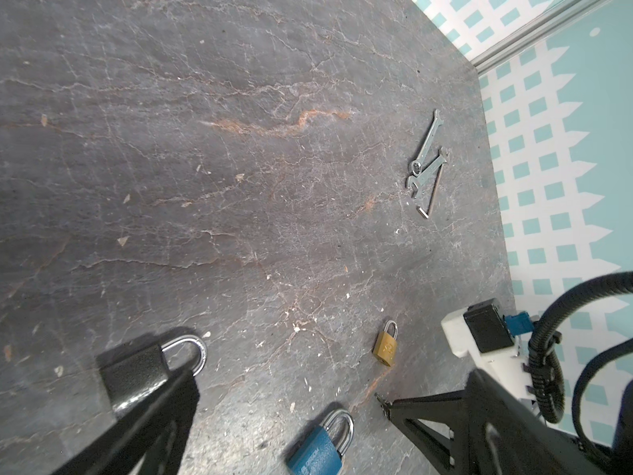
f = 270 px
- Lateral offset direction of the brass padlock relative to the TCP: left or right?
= right
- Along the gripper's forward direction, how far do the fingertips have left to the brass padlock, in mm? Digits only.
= 131
